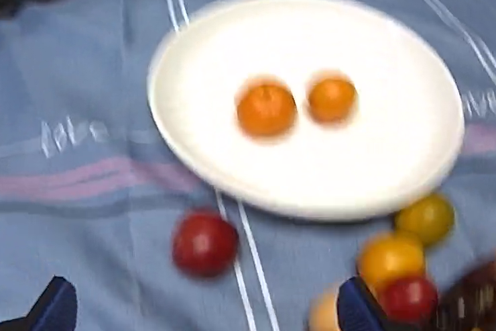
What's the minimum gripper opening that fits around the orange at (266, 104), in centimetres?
4.4 centimetres
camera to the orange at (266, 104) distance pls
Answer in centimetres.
28.9 centimetres
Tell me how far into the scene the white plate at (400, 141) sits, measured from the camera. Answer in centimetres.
29.9 centimetres
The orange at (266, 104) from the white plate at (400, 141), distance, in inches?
4.5 inches
